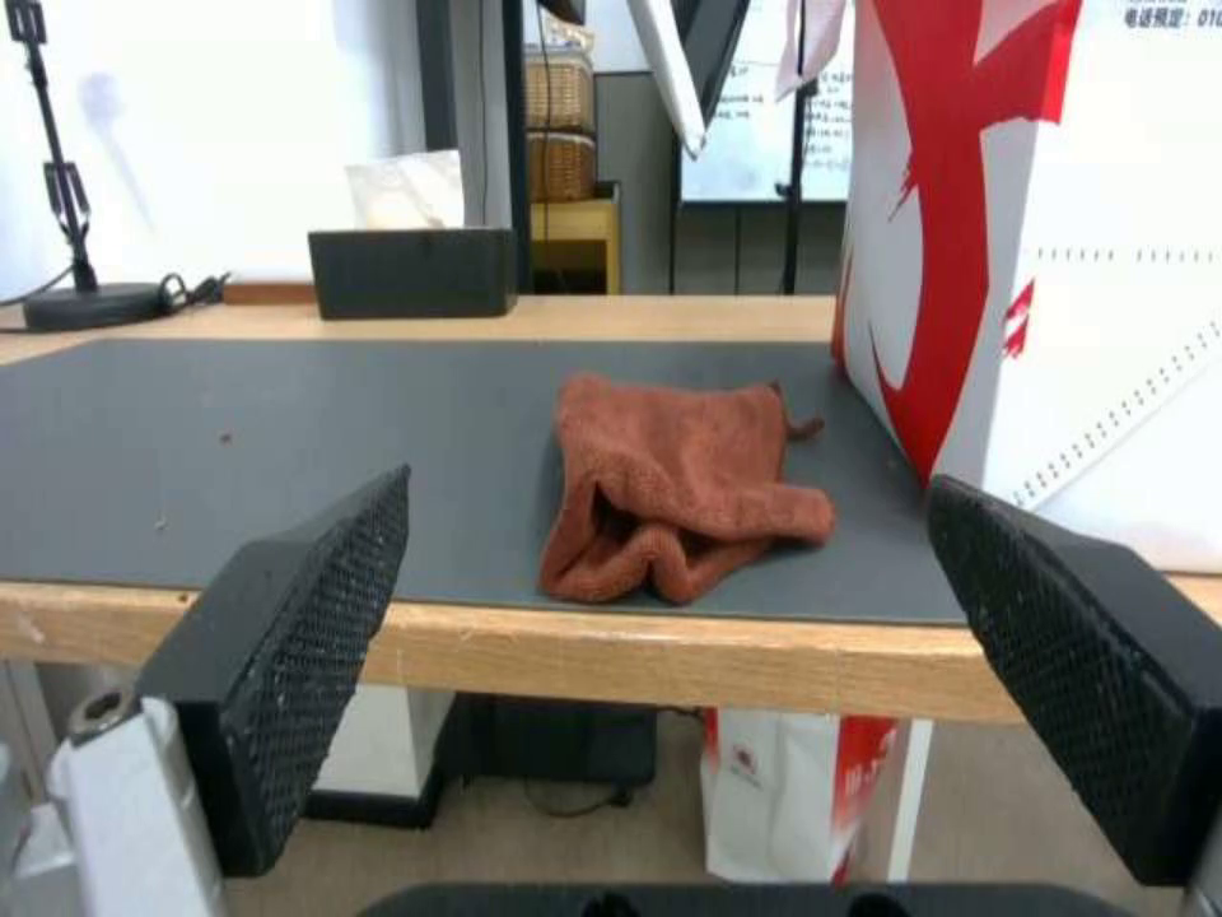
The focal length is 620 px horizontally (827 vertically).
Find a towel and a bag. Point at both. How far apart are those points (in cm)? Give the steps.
Towel: at (675, 490), depth ≈ 23.7 cm
Bag: at (1083, 255), depth ≈ 23.1 cm
Gap across the image ≈ 16.7 cm
Depth gap = 23.7 - 23.1 = 0.6 cm
Total distance = √(gap across the image² + depth gap²) = √(16.7² + 0.6²) = 16.7 cm
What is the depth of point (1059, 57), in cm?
21.6
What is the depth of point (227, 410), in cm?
45.8
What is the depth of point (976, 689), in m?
0.219
